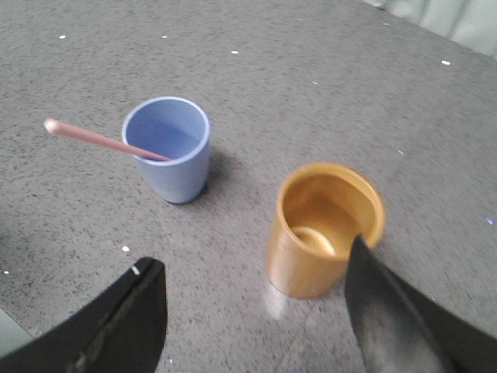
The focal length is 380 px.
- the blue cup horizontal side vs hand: left
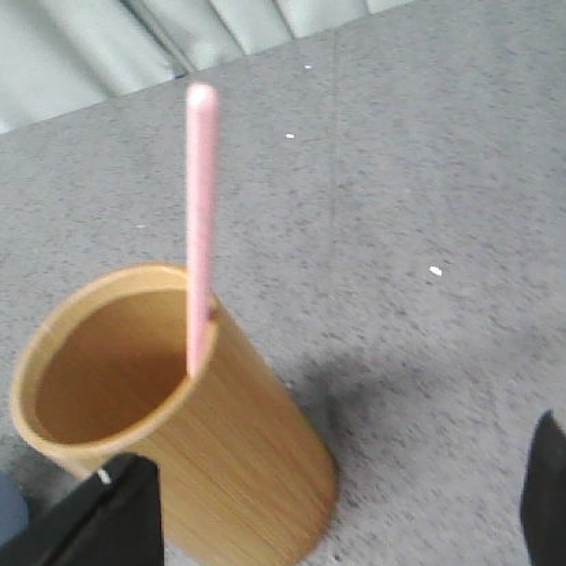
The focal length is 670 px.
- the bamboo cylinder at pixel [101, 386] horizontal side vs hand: left
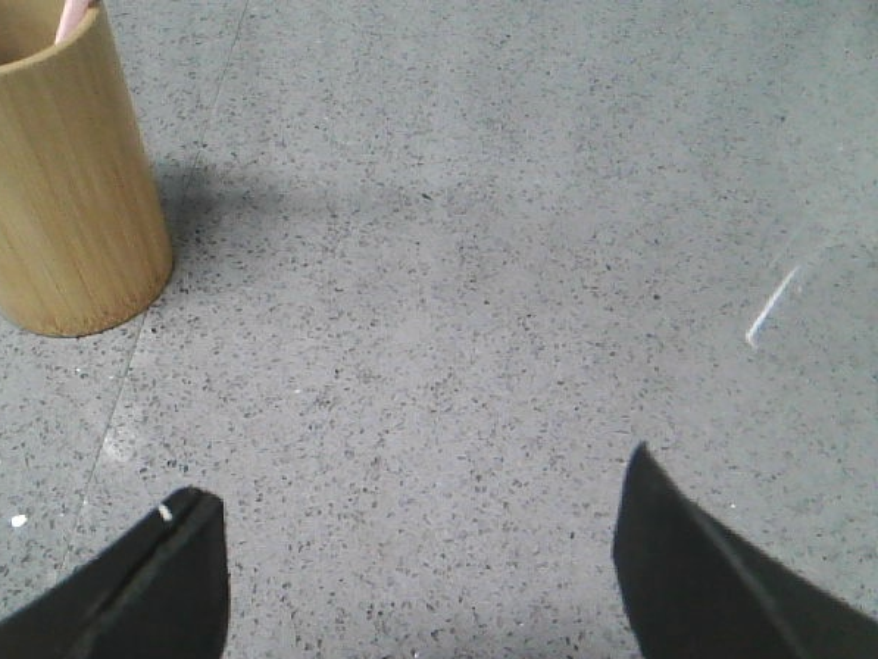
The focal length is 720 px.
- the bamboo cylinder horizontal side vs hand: left
